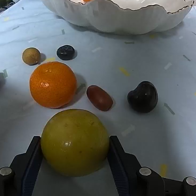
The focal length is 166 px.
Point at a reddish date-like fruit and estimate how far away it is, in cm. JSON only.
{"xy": [99, 97], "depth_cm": 15.0}
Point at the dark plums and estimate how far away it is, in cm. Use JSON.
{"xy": [143, 96], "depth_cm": 13.8}
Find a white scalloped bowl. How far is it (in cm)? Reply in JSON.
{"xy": [139, 18], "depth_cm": 17.4}
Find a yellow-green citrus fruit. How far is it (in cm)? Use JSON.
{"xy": [74, 142], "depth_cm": 9.3}
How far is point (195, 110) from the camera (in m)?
0.142
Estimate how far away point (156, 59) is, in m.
0.196
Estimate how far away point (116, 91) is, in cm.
16.6
